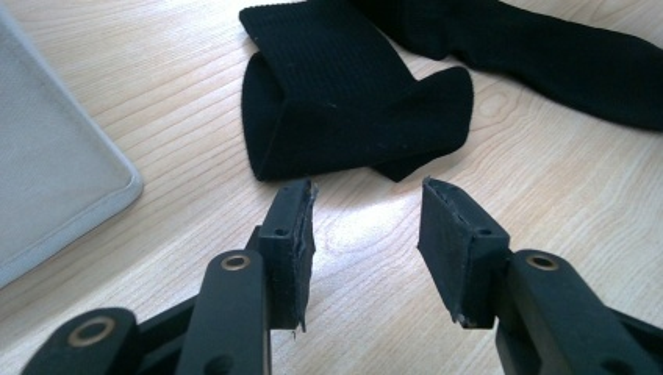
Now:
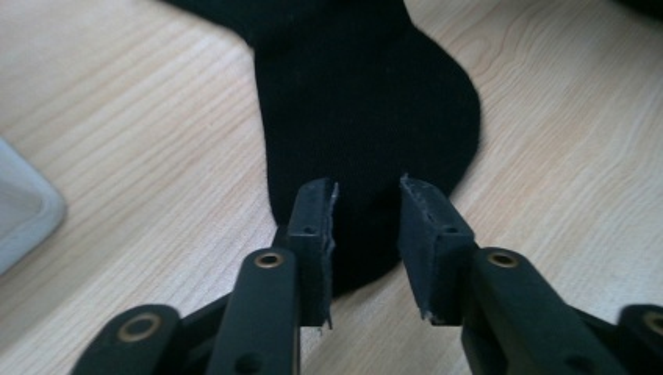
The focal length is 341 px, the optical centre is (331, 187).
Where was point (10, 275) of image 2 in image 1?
[91, 235]
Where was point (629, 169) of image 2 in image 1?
[619, 213]
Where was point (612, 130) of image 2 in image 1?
[605, 180]
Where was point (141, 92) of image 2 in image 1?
[213, 100]
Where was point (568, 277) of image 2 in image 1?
hidden
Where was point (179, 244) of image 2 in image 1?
[238, 227]
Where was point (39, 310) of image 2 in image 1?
[114, 267]
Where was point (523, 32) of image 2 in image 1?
[535, 93]
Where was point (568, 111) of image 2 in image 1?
[570, 161]
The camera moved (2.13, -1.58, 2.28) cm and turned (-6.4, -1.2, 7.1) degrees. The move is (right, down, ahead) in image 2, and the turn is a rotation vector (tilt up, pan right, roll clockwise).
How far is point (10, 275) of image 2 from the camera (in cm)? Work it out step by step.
In image 1: (91, 235)
Lens distortion: small
With the camera's turn undone = (91, 235) rotated by (6.4, 1.2, -7.1) degrees = (110, 224)
Parallax in x = 110 - 10 = 100 px
Pixels from centre = 110 - 331 = -221 px
Depth = (focal length * move right - pixels from centre * move ahead) / parallax = (341 * 2.13 - (-221) * 2.28) / 100 = (726.33 - (-503.88)) / 100 = 1230.21 / 100 = 12.3 cm
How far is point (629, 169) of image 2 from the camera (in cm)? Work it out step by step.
In image 1: (619, 213)
Lens distortion: small
With the camera's turn undone = (619, 213) rotated by (6.4, 1.2, -7.1) degrees = (631, 138)
Parallax in y = 138 - 169 = -31 px
Pixels from centre = 138 - 187 = -49 px
Depth = (focal length * move down - pixels from centre * move ahead) / parallax = (341 * (-1.58) - (-49) * 2.28) / (-31) = (-538.78 - (-111.72)) / (-31) = -427.06 / (-31) = 13.8 cm
